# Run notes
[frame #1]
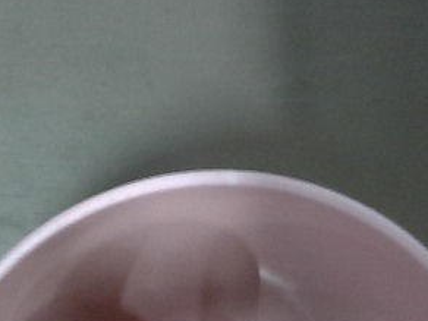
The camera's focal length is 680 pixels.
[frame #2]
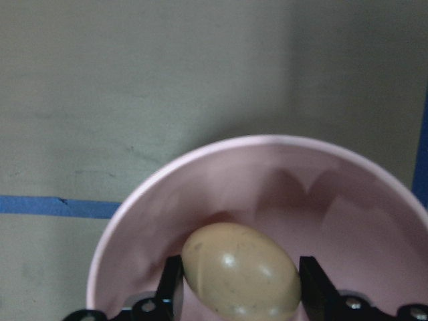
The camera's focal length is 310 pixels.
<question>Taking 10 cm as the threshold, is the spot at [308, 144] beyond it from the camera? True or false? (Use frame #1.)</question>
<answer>True.</answer>
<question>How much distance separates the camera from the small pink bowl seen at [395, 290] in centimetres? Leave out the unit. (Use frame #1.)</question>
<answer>16</answer>
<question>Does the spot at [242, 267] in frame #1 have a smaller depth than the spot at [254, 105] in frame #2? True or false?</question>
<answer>False.</answer>
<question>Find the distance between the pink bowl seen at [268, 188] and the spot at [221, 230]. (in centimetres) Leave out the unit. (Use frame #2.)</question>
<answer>3</answer>
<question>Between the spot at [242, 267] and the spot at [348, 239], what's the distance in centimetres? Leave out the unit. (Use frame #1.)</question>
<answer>4</answer>
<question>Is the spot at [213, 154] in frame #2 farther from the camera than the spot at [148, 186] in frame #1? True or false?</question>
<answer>False.</answer>
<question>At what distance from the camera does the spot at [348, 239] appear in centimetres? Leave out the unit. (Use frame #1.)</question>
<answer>16</answer>
